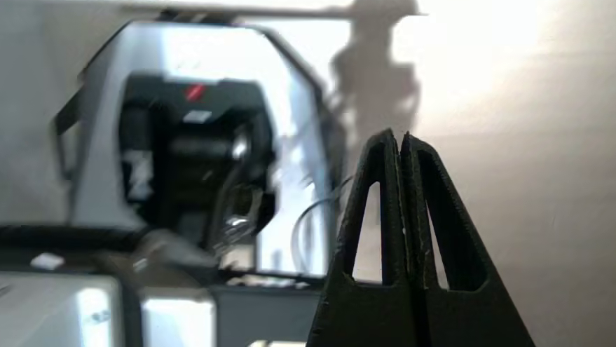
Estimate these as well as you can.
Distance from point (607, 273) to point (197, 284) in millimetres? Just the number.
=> 1416
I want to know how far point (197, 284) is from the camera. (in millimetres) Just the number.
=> 385
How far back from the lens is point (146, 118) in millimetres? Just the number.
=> 1014
